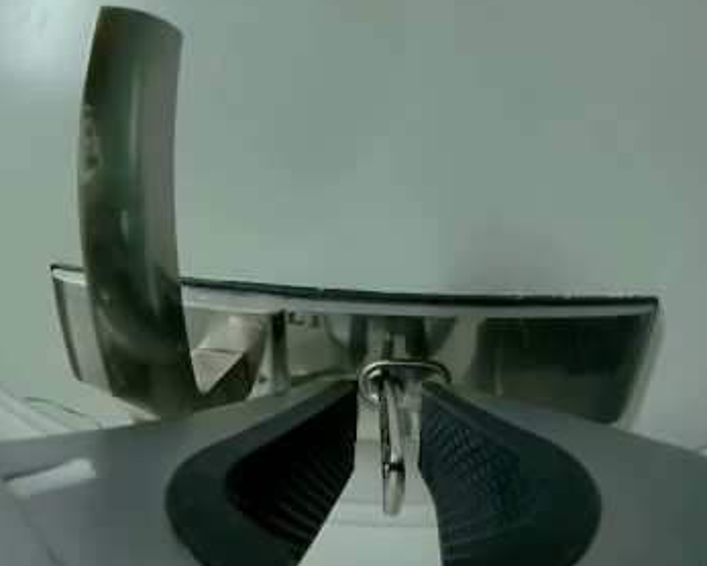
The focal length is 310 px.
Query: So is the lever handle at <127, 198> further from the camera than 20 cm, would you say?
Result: no
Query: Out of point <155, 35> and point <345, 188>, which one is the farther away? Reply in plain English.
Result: Point <345, 188>.
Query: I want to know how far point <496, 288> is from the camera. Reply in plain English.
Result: I'd estimate 12.1 cm.
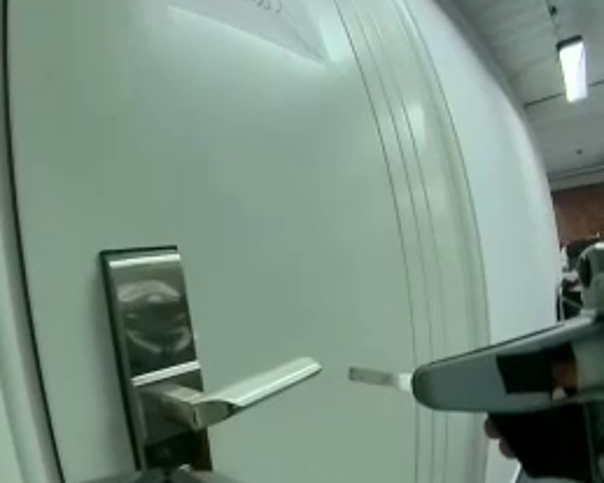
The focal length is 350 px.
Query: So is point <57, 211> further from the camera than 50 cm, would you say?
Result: no
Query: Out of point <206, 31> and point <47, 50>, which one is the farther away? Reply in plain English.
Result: Point <206, 31>.
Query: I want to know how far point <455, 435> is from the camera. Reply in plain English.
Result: I'd estimate 72.9 cm.
